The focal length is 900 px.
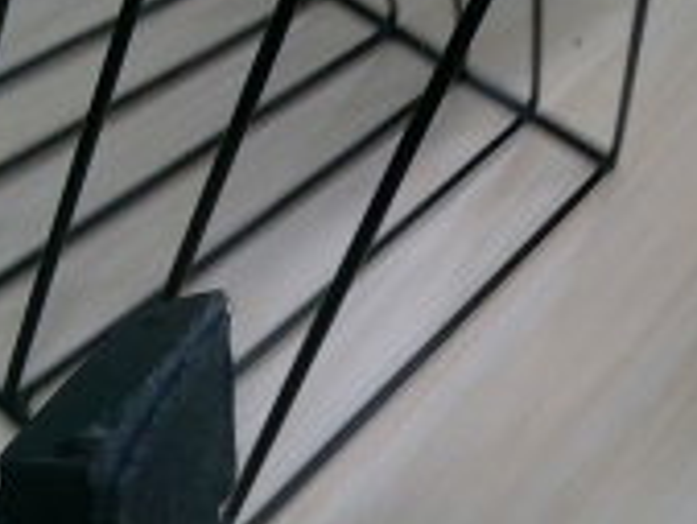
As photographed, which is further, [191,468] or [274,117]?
[274,117]

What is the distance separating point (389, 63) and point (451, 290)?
10.2 cm

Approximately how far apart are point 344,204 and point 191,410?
0.641 ft

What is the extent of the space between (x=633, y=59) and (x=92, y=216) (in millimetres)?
177

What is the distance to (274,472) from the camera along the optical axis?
0.717 feet

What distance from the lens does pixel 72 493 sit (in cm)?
6.6

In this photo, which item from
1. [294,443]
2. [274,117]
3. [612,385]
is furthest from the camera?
[274,117]

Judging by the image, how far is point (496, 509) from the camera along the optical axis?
218mm

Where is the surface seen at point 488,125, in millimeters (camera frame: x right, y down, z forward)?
(49, -47, 307)

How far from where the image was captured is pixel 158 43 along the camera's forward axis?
0.315m

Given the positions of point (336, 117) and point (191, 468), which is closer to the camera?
point (191, 468)

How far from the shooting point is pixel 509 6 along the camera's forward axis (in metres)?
0.355

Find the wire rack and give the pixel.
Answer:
[195,113]

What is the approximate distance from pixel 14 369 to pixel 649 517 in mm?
158

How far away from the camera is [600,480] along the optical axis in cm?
22.6

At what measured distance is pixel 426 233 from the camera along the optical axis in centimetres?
27.3

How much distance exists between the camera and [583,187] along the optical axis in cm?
29.1

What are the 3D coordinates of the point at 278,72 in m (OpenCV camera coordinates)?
(-0.023, -0.065, 0.313)
